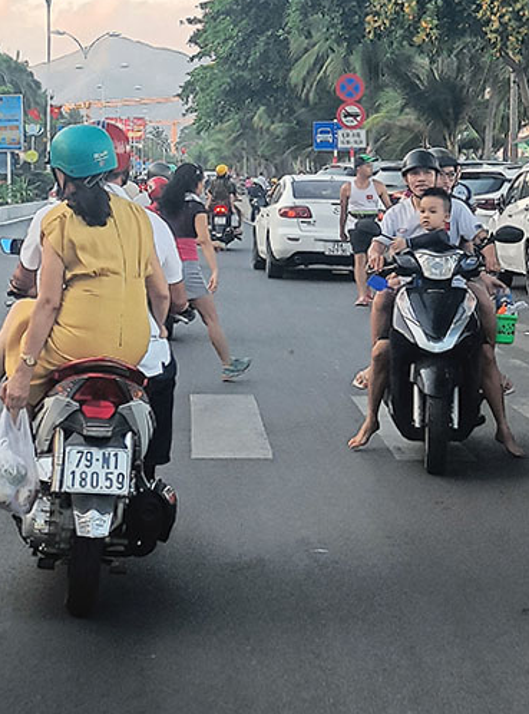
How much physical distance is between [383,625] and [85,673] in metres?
1.15

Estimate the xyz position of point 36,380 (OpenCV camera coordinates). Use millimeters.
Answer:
(-820, 84, 6194)

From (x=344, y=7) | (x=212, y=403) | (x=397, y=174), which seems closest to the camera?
(x=212, y=403)

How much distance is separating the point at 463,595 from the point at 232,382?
6.49 m

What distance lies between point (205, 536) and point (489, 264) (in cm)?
266

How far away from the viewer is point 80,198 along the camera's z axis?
615 cm

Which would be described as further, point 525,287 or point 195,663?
point 525,287

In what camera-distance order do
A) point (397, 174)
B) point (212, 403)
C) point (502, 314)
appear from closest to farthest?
point (502, 314), point (212, 403), point (397, 174)

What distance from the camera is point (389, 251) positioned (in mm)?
9398

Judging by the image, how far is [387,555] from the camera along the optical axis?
284 inches

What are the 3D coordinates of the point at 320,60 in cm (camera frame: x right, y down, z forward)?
(195, -1032, 5954)

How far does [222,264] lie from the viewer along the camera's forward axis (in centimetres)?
2801

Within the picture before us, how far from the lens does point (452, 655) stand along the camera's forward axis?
226 inches

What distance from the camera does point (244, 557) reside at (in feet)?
23.5

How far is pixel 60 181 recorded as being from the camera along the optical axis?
6.38 meters

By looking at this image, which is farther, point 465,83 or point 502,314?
point 465,83

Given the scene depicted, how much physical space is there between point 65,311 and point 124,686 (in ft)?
4.73

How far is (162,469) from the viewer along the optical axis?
9.13 metres

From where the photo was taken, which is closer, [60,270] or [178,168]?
[60,270]

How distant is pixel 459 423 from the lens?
30.0 feet

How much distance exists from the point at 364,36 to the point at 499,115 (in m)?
22.9

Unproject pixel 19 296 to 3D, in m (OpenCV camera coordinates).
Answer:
(-0.98, -0.24, 6.89)

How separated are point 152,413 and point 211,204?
24.9 metres
